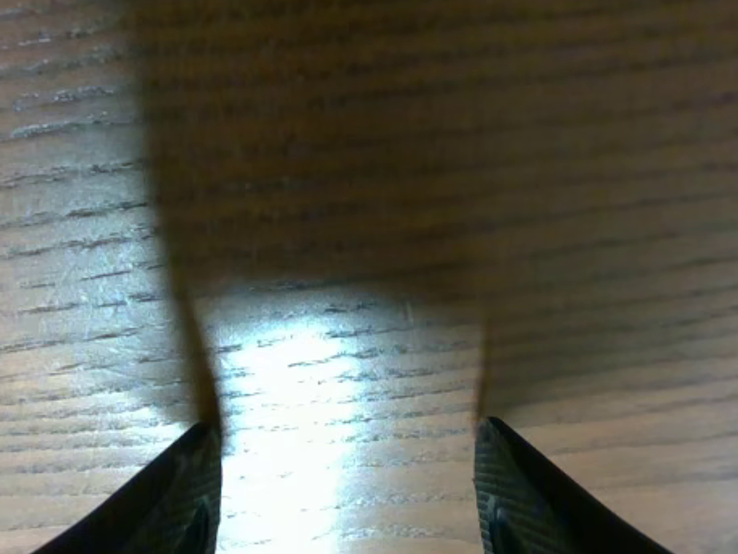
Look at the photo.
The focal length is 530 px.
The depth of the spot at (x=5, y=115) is 65 millimeters.
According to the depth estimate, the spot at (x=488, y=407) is 99 millimeters from the camera.
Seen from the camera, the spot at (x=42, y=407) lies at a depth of 88 millimeters.
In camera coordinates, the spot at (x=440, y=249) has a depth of 82 millimeters.
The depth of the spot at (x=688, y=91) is 74 millimeters.
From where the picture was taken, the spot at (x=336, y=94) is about 69 millimeters away.
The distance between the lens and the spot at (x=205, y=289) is 81 millimeters.
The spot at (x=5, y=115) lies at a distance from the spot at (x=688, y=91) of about 92 millimeters.
